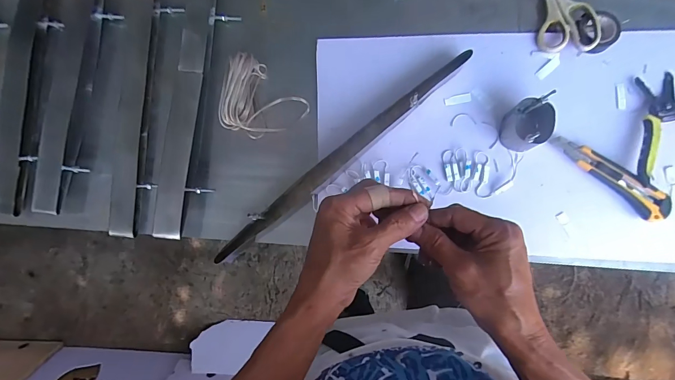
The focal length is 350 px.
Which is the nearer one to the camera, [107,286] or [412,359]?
[412,359]

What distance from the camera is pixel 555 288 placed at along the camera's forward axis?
1221 millimetres

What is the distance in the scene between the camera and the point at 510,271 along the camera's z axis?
0.272 metres

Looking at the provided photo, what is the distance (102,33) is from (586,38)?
763 millimetres

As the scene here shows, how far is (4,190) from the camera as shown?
1.845ft

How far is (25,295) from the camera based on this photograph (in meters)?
1.364

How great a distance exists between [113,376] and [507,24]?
149.7cm

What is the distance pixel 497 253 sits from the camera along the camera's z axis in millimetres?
277

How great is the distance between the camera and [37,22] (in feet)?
1.907

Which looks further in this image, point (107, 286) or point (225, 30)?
point (107, 286)

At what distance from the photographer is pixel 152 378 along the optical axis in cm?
117.1

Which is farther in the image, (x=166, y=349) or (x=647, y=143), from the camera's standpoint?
(x=166, y=349)

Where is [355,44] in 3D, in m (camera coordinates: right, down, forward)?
(0.029, -0.231, 0.558)

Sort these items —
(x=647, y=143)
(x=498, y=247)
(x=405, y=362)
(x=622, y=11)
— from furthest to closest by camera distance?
(x=622, y=11) > (x=647, y=143) > (x=405, y=362) > (x=498, y=247)

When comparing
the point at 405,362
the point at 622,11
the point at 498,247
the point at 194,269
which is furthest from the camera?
the point at 194,269

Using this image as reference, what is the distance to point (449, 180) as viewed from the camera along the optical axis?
0.517 m

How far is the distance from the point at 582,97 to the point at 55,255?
68.03 inches

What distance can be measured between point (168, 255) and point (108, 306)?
1.037 feet

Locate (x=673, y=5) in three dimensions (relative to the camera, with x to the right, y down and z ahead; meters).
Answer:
(0.510, -0.281, 0.533)

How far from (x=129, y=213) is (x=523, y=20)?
67.6 centimetres

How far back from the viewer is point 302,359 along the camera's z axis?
0.295 meters

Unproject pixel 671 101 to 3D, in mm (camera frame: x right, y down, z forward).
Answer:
(483, -128, 507)

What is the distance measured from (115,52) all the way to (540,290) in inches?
54.38
